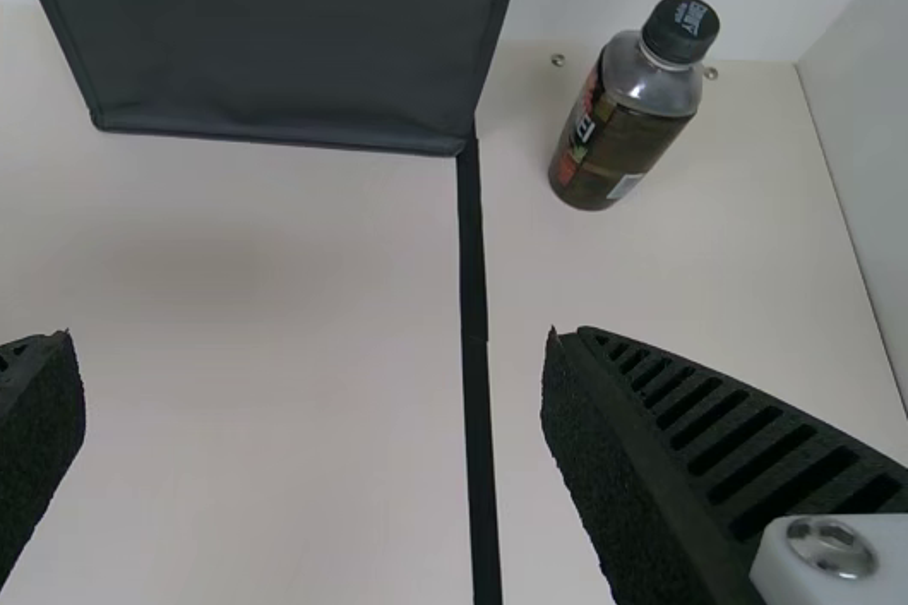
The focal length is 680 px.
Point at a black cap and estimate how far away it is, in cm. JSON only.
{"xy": [681, 29], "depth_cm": 39.5}
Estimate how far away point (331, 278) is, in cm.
48.7
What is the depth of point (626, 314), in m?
0.490
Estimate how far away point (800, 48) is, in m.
0.602
